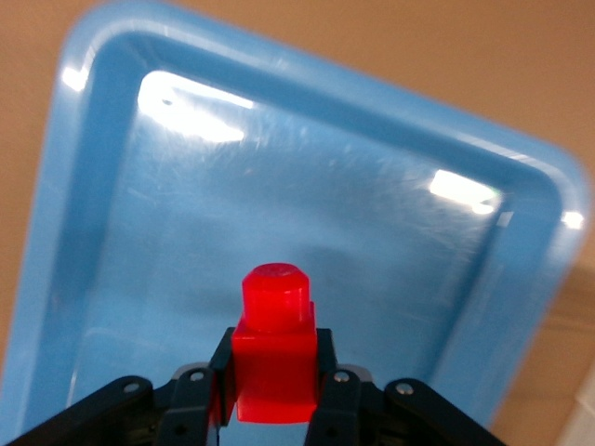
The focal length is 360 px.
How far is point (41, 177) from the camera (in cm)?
16.2
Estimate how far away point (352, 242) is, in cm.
21.2
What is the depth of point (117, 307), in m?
0.211
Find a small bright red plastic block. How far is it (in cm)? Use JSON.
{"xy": [273, 341], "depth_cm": 13.0}
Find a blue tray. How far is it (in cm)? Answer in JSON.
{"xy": [211, 152], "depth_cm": 19.6}
